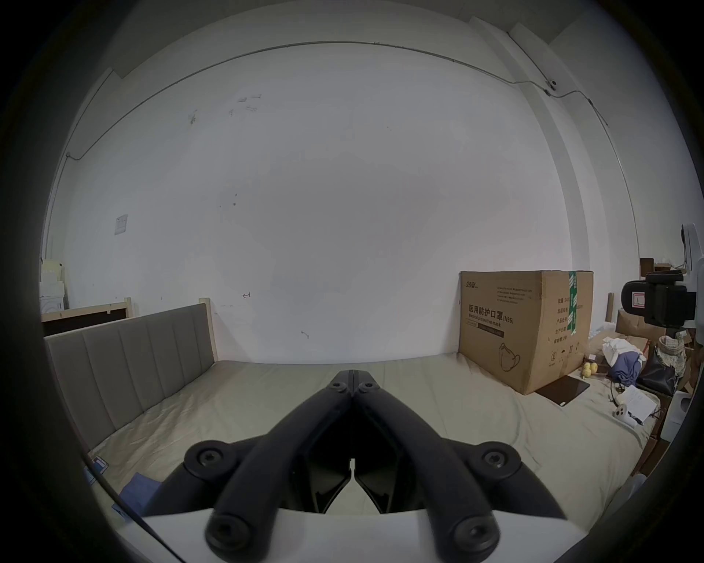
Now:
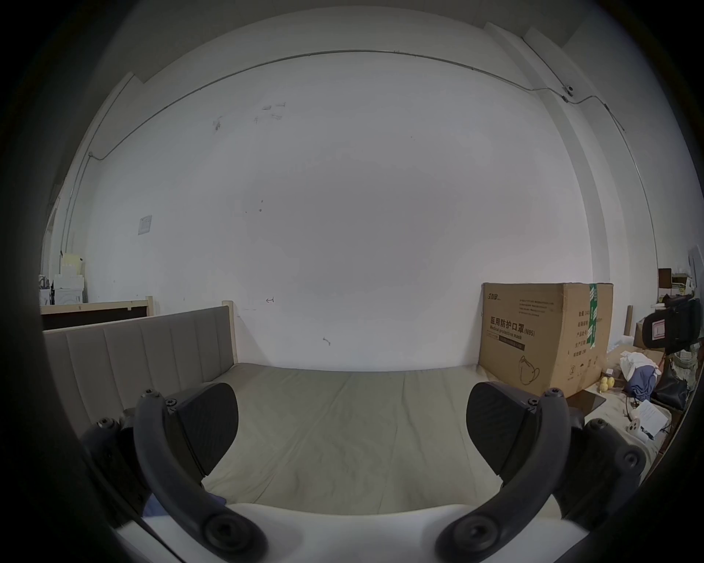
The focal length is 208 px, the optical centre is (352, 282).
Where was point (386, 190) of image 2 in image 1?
[361, 181]
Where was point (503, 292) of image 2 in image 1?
[481, 280]
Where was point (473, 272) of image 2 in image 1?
[450, 261]
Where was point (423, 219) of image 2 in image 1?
[398, 209]
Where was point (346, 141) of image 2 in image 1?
[321, 132]
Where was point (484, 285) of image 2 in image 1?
[461, 273]
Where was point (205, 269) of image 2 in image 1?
[181, 267]
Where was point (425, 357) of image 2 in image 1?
[405, 347]
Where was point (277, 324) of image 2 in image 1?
[255, 319]
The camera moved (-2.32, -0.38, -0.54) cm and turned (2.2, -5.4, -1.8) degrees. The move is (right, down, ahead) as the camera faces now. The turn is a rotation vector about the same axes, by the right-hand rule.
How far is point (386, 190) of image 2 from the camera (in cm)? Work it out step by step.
Match in image 1: (361, 181)
Lens distortion: too large to triangulate
Estimated depth: about 112.5 cm
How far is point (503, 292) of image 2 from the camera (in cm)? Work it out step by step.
Match in image 1: (481, 280)
Lens distortion: too large to triangulate
Estimated depth: about 88.8 cm
